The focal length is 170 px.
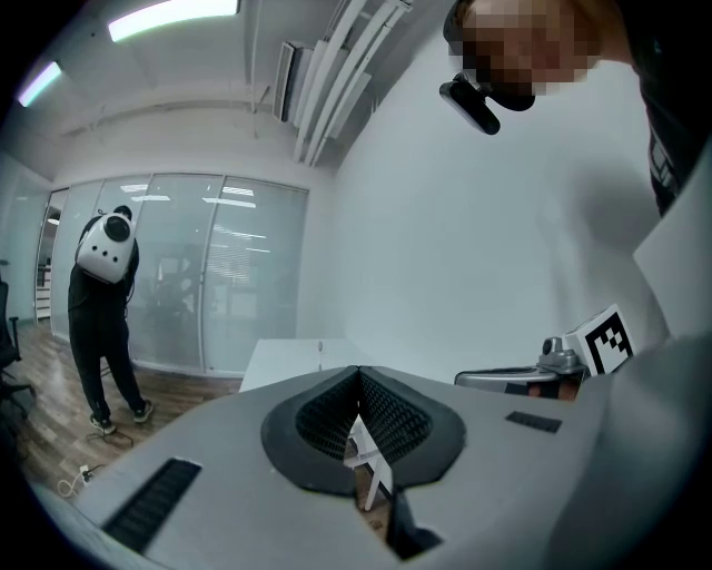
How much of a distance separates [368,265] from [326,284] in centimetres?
94.7

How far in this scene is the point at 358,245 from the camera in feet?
3.771

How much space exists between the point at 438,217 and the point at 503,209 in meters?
0.231

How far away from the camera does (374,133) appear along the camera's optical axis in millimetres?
1057

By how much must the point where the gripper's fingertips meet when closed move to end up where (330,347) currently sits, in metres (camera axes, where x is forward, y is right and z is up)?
(0.862, -0.167, -0.325)

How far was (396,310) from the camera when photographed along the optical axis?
2.413 ft

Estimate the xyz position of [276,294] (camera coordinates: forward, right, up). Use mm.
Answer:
(1798, -917, -105)

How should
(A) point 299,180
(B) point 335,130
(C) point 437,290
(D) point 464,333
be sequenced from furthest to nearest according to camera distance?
(A) point 299,180, (B) point 335,130, (C) point 437,290, (D) point 464,333

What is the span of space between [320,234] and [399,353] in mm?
1707

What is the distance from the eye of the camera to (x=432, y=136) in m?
0.551

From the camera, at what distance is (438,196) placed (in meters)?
0.545

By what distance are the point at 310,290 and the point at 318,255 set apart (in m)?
0.423

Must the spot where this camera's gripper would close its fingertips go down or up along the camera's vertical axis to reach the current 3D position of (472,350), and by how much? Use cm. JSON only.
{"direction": "down", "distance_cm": 13.2}

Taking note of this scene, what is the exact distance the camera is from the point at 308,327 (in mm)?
1916

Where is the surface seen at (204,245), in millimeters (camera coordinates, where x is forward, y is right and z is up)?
(1443, -1679, 437)

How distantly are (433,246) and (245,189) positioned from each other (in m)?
2.143

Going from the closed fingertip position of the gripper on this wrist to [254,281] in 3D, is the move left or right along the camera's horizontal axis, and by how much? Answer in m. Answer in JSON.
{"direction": "left", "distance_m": 1.149}

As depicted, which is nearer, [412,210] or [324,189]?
[412,210]

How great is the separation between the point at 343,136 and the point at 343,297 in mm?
2211

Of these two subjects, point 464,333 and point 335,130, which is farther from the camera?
point 335,130

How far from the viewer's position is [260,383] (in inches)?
19.67

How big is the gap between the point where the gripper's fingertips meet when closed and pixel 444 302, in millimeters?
492

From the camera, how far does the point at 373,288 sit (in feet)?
3.066

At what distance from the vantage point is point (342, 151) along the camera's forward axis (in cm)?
208.4

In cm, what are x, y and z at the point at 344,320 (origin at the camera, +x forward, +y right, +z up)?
(128.6, -10.1, -27.1)

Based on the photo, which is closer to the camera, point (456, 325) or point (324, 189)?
point (456, 325)

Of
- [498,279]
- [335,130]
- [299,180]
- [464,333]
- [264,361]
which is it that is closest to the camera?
[498,279]
